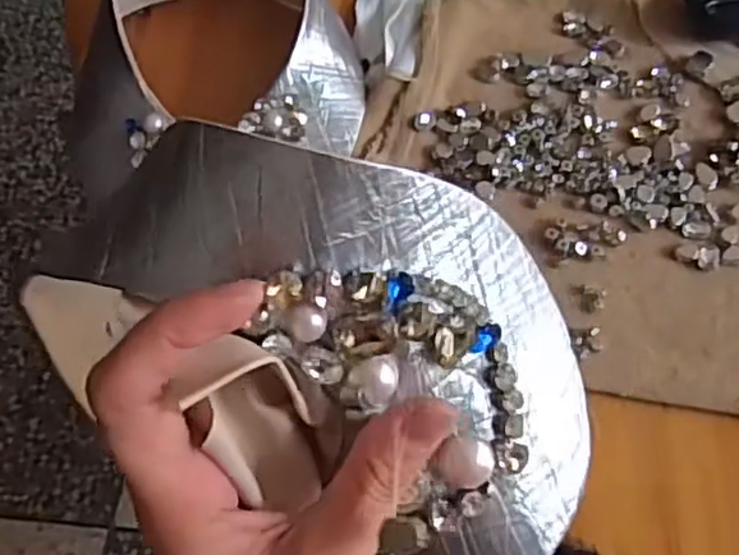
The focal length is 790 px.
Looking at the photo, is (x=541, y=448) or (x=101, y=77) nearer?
(x=541, y=448)

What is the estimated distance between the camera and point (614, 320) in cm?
39.3

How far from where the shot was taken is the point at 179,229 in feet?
0.760

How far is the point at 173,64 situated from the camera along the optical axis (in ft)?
1.632

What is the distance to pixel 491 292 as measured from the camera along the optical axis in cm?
24.9

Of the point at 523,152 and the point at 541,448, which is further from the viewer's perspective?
the point at 523,152

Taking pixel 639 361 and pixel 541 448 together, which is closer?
pixel 541 448

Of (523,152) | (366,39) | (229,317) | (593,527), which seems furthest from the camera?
(366,39)

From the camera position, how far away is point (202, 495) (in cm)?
21.4

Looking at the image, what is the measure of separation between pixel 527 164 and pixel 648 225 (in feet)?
0.248

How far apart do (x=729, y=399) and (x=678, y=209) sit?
0.353 feet

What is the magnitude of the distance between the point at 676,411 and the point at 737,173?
0.144 meters

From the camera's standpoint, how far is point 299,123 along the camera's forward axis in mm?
447

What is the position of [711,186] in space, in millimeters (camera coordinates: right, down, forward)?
(190, -51, 419)

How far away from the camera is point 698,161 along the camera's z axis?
1.400ft

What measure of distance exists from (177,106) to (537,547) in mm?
334

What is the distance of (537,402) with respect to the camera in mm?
259

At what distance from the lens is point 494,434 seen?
0.816 ft

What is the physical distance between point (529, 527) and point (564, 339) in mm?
63

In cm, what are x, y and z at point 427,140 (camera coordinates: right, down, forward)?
(3.4, -7.9, 45.0)

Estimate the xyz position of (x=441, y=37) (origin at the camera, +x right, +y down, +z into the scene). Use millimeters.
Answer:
(44, -144, 470)

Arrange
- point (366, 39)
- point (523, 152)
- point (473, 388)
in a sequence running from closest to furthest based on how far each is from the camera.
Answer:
point (473, 388), point (523, 152), point (366, 39)

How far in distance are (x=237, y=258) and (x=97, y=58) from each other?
31.6 cm
